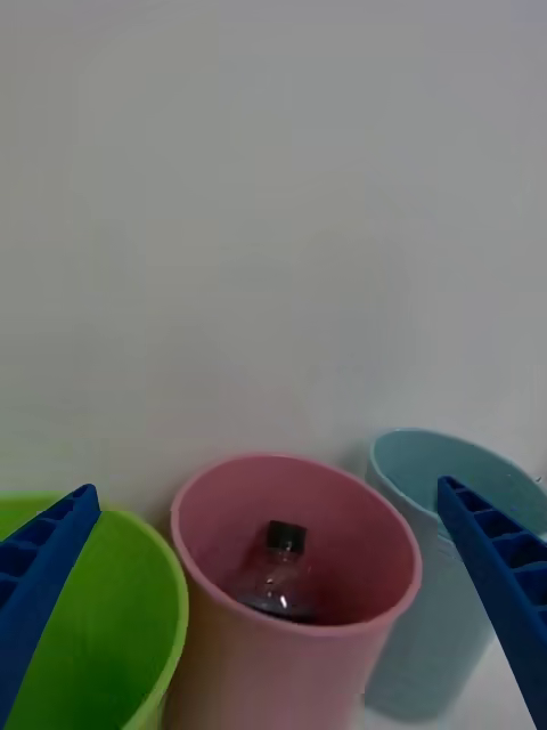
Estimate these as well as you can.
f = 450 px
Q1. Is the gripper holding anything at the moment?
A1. No, the gripper's blue fingers are open with nothing held between them.

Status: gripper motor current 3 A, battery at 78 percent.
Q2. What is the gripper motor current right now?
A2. The gripper motor current is 3 A.

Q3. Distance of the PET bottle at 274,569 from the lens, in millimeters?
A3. roughly 376 mm

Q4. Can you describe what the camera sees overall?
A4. Three round, open-topped bins in green, pink and light blue stand in a row in front of a plain pale wall. A clear bottle with a dark cap sits inside the middle bin. Two blue gripper fingers reach in from the left and right edges.

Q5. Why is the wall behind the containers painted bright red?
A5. It isn't red; it's plain greyish white.

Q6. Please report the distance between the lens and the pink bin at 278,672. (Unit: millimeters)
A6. roughly 242 mm

